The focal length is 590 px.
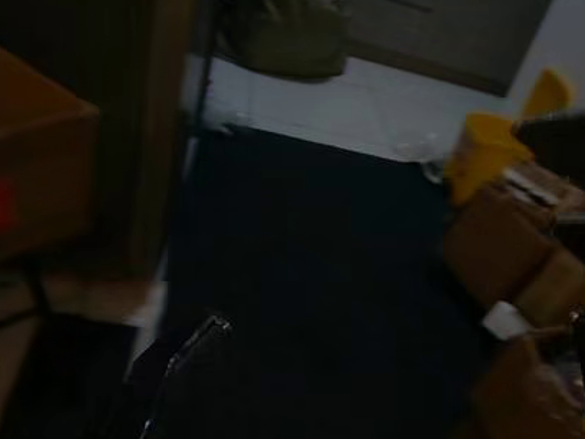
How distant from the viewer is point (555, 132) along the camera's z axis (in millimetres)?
206

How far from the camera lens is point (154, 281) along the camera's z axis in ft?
3.93

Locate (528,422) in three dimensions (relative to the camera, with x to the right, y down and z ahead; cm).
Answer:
(34.9, 30.1, 81.9)

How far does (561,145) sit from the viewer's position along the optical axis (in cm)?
20.8

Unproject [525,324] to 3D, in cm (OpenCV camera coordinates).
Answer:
(50.7, 22.8, 121.6)

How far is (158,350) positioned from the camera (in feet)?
0.30

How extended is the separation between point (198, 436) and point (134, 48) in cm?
91.7

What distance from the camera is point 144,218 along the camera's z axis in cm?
107.4

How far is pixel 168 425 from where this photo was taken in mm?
77

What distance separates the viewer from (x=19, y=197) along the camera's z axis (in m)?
0.65

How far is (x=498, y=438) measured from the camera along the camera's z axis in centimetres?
87.1

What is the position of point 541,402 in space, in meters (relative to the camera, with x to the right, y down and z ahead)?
(0.358, 0.263, 0.795)

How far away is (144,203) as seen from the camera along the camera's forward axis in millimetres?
1056
